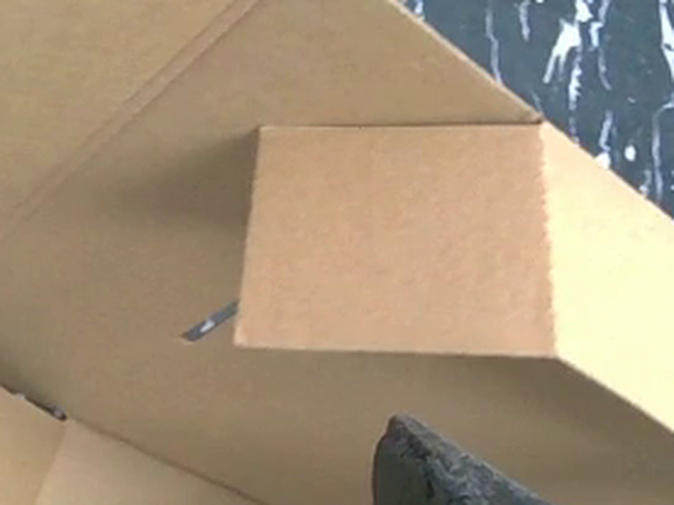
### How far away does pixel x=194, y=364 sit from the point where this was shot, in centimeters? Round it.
29 centimeters

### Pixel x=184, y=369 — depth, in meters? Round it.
0.29 meters

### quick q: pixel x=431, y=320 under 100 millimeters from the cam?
no

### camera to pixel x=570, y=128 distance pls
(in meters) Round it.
0.51 meters

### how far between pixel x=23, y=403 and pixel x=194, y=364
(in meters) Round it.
0.07 meters

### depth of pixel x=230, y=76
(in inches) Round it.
8 inches

